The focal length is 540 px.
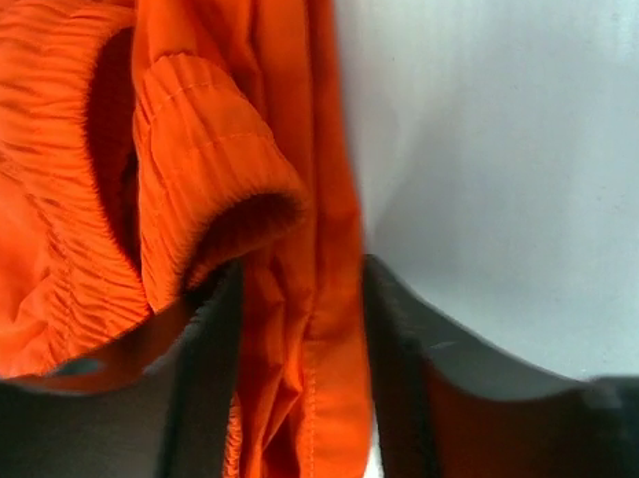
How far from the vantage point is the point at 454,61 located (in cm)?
13.9

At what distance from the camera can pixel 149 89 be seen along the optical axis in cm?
14.6

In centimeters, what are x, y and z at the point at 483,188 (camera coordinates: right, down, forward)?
(4.3, -1.3, 14.3)

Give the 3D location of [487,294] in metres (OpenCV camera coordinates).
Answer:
(0.046, 0.015, 0.149)

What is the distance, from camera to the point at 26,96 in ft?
0.50

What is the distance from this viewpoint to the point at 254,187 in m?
0.14

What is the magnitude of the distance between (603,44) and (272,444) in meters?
0.15

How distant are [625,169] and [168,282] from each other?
115 mm

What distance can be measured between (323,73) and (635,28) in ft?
0.26

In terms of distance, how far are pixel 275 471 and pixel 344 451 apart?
26 millimetres

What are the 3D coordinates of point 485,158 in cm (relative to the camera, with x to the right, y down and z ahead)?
(4.3, -2.1, 14.0)

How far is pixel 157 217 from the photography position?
143 millimetres

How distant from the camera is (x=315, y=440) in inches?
7.03

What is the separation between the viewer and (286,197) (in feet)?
0.47

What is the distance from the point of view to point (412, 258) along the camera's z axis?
15.9 cm

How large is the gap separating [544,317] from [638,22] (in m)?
0.07

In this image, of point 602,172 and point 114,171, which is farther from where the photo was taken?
point 114,171

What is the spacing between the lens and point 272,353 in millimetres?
166
